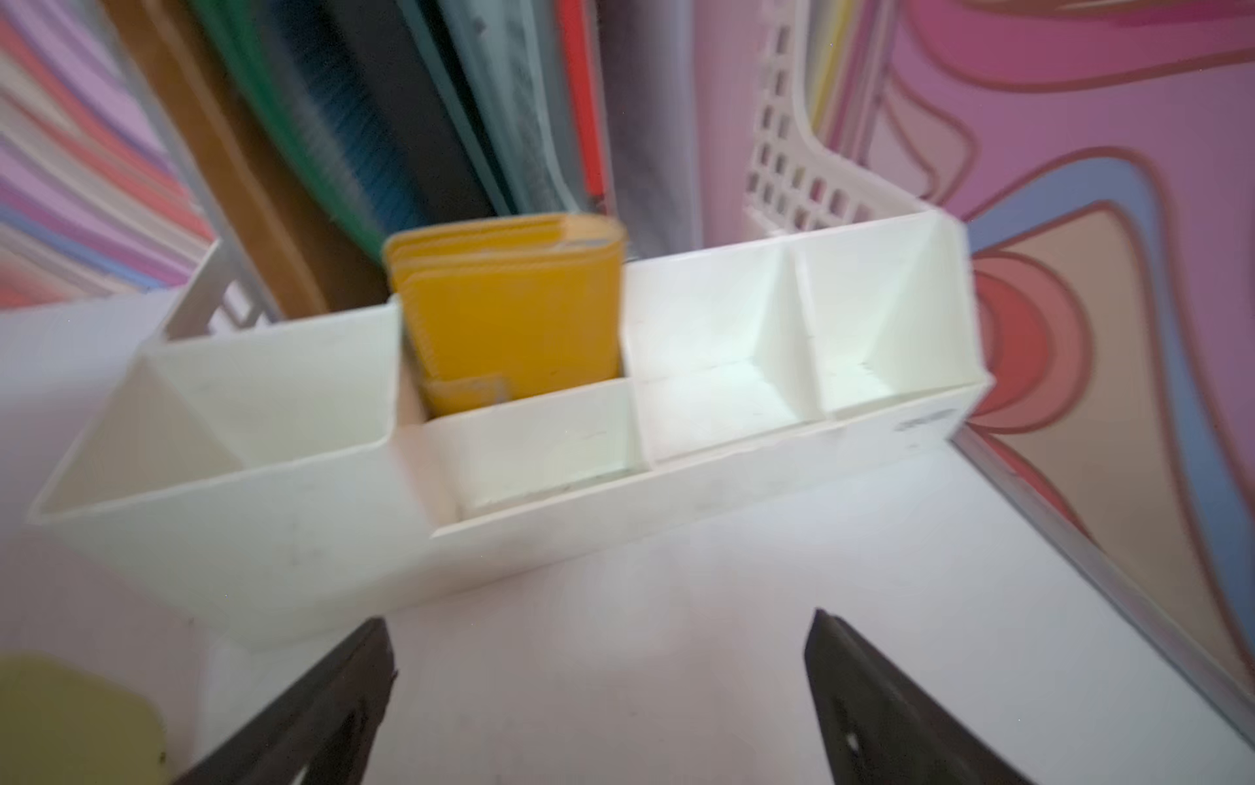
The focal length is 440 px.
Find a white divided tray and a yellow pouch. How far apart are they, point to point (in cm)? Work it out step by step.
White divided tray: at (543, 469), depth ≈ 18.8 cm
Yellow pouch: at (510, 305), depth ≈ 14.1 cm
Difference in the image plane ≈ 5.7 cm
Depth difference = 18.8 - 14.1 = 4.7 cm
Total distance = √(difference in the image plane² + depth difference²) = √(5.7² + 4.7²) = 7.4 cm
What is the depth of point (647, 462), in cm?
17.4
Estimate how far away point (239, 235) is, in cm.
13.9
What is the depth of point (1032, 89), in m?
0.233
